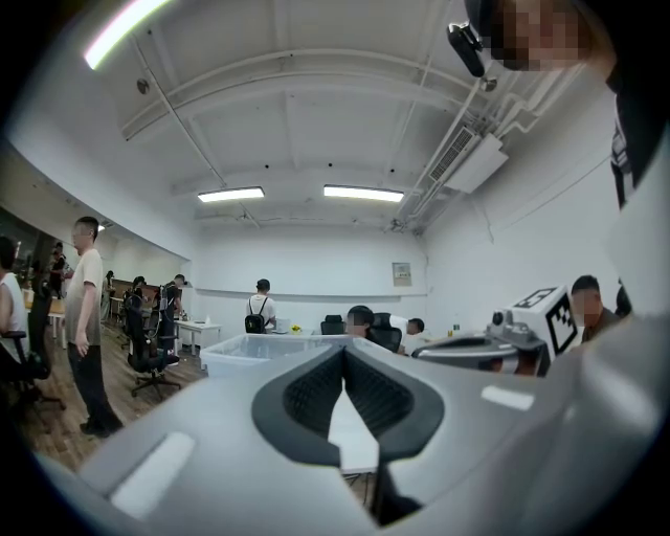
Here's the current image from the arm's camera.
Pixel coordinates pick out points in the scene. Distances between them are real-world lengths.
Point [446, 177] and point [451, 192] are 0.9 meters apart.
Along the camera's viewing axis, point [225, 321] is 3.0 meters out.
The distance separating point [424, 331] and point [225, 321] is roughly 4.4 meters.
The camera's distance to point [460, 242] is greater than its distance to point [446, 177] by 0.6 meters.
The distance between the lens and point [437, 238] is 3.0 meters.
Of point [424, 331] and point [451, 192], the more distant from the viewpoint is point [424, 331].
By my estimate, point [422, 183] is 2.4 meters from the camera.
